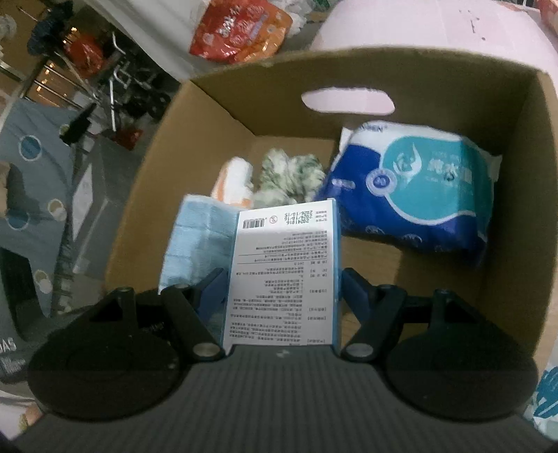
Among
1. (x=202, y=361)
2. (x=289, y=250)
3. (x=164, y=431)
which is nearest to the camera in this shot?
(x=164, y=431)

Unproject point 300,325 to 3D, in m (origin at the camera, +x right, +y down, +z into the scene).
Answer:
(0.008, 0.047, 0.116)

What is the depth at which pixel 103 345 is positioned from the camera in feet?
0.171

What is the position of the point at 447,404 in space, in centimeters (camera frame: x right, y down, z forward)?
(3.4, 3.8, 3.7)

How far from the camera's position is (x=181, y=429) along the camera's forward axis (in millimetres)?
35

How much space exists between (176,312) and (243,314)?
0.190 feet

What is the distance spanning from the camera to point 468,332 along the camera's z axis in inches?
2.22

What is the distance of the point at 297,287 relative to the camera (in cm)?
12.4

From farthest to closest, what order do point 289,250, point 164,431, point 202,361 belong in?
1. point 289,250
2. point 202,361
3. point 164,431

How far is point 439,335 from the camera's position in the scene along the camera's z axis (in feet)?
0.189

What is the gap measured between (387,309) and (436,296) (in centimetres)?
2.1

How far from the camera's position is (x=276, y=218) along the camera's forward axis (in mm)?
147

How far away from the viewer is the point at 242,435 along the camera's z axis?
36 millimetres

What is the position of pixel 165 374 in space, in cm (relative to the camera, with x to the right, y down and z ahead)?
(-2.7, 3.4, 4.8)

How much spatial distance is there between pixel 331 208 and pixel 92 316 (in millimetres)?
118

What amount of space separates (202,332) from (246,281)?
0.070m

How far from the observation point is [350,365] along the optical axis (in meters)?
0.054

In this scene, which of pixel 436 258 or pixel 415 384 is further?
pixel 436 258

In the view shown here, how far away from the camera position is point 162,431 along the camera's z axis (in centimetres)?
3.3

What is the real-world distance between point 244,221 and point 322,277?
0.196ft

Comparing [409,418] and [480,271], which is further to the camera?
[480,271]

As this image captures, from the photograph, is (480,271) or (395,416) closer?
(395,416)

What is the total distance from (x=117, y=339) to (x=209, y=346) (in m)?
0.026
